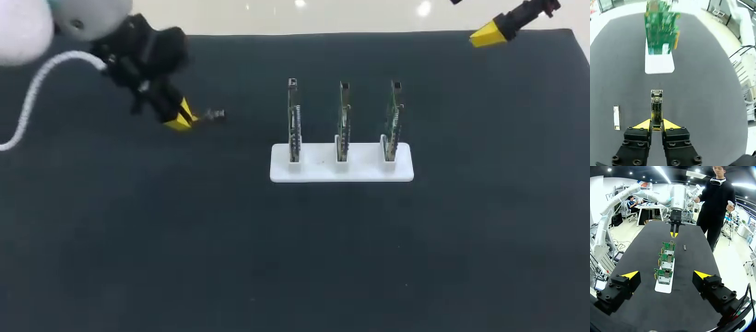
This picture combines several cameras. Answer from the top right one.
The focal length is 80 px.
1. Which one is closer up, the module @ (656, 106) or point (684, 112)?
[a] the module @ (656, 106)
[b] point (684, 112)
a
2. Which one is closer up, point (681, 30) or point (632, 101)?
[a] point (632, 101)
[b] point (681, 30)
a
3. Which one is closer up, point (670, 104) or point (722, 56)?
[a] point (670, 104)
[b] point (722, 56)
a
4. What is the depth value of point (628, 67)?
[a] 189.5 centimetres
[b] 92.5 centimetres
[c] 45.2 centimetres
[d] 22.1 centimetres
d
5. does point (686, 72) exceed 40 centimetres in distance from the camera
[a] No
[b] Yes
a
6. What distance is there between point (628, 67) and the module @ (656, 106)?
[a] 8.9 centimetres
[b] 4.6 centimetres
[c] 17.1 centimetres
c
